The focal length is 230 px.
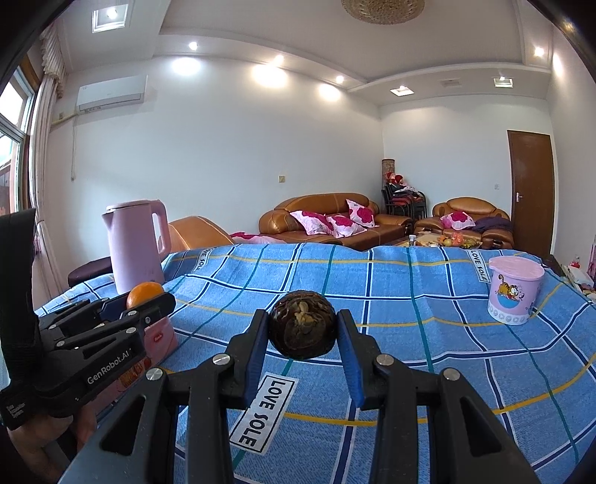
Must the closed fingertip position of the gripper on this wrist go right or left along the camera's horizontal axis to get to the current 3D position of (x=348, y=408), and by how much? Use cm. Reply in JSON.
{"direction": "right", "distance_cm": 4.2}

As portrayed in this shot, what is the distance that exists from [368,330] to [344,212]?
2.924 metres

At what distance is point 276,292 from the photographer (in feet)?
1.350

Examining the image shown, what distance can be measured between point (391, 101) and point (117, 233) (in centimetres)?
489.1

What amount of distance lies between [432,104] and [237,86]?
3435mm

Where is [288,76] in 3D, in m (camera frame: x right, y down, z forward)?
(-0.169, -2.591, 2.541)

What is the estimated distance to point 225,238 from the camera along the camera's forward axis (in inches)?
48.94

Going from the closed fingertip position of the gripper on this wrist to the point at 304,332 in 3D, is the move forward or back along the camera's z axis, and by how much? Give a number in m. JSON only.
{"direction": "back", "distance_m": 0.026}

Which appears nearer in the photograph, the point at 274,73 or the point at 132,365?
the point at 132,365

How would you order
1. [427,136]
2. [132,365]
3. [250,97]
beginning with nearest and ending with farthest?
[132,365]
[250,97]
[427,136]

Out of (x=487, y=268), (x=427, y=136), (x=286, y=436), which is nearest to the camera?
(x=286, y=436)

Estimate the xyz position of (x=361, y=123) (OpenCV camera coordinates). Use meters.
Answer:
(1.121, -2.454, 3.590)

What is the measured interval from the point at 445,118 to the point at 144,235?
4591 millimetres

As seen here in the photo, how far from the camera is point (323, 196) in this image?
2.996 metres

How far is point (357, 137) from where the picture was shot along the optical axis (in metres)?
3.572

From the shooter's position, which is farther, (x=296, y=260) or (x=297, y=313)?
(x=296, y=260)

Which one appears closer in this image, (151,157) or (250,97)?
(151,157)

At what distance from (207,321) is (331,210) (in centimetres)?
278.5

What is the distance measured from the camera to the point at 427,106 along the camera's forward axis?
3.119 metres

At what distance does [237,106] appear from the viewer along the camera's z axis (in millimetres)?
2240

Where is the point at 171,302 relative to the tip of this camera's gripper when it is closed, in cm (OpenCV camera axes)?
(-10.8, 0.2, 3.6)

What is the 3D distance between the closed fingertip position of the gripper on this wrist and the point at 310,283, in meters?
0.286

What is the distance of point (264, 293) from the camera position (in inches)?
16.28

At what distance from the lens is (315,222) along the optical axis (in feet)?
7.866

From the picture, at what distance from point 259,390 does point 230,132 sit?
2703mm

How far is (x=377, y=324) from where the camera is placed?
11.49 inches

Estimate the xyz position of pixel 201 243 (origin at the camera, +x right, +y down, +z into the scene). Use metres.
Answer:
(-0.547, -0.070, 1.183)
